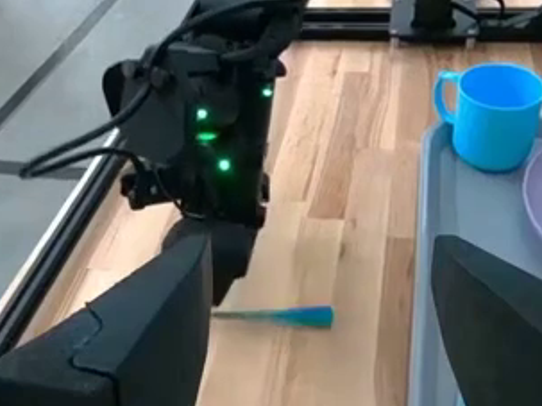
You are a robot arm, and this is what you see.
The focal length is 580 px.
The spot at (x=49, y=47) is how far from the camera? 279.0 cm
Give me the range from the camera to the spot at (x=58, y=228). 61.9 cm
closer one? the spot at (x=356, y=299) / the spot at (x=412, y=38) the spot at (x=356, y=299)
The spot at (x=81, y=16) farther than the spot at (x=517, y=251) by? 244.4 cm
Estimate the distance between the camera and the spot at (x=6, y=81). 258.3 cm
